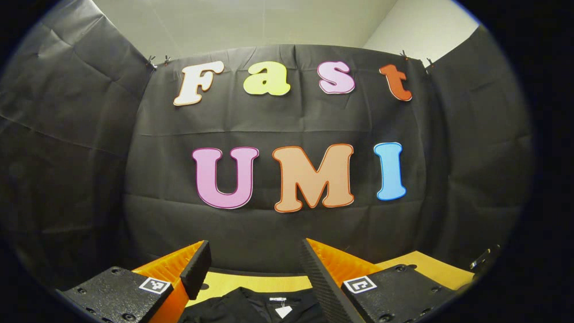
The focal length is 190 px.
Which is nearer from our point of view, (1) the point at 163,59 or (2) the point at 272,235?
(2) the point at 272,235

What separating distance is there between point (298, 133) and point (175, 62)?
0.97 metres

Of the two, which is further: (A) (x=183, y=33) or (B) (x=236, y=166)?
(A) (x=183, y=33)

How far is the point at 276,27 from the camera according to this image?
1515 mm

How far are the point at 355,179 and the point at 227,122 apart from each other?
60.5 centimetres

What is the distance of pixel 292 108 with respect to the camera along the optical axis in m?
0.75

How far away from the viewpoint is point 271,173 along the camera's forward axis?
2.313ft

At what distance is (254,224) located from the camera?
678 mm

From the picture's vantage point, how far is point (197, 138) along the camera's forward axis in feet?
2.42

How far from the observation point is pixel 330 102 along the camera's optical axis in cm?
74.8

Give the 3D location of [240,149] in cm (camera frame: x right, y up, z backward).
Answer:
(-18.8, 5.3, -71.8)

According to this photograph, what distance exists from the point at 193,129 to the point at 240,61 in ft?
1.59

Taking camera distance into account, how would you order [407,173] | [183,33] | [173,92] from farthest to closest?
[183,33]
[173,92]
[407,173]

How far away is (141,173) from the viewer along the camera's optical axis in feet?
2.23

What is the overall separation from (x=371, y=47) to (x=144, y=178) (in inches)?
99.31

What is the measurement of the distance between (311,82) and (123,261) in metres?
1.39

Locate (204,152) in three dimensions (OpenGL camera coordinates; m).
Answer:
(-0.349, 0.040, -0.720)

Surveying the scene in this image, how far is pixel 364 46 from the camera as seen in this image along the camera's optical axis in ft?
5.52

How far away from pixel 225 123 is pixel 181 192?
1.316 ft

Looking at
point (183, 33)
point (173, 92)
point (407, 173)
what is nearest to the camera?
point (407, 173)

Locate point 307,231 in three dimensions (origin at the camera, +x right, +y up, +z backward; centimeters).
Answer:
(8.8, -31.3, -67.7)

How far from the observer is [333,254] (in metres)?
0.12

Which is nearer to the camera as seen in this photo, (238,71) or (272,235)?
(272,235)
